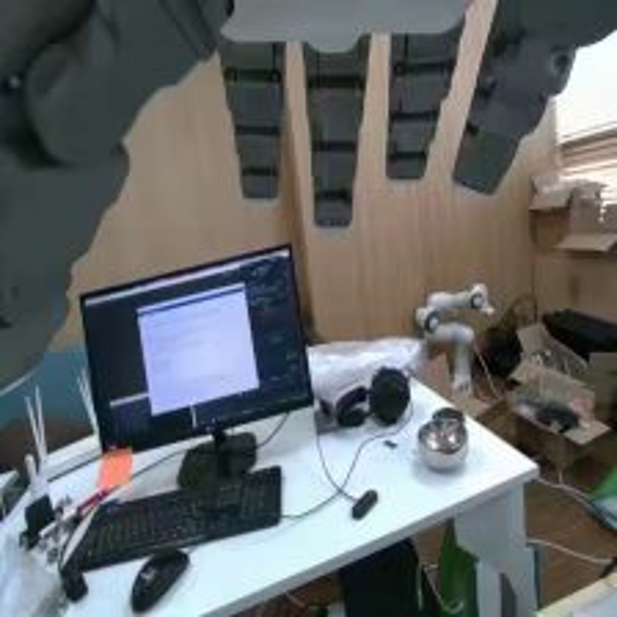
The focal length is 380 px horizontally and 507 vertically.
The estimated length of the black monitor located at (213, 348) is 54.0 centimetres.
